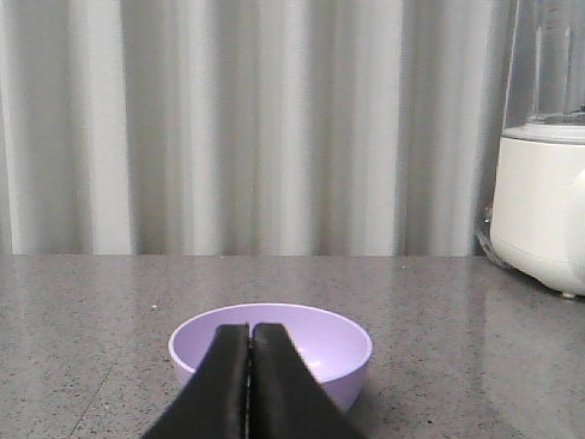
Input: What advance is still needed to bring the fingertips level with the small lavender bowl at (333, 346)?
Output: 265 millimetres
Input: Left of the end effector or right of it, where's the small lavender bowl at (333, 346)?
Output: Right
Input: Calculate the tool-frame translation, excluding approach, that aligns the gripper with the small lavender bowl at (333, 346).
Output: 60 millimetres to the right / 170 millimetres down
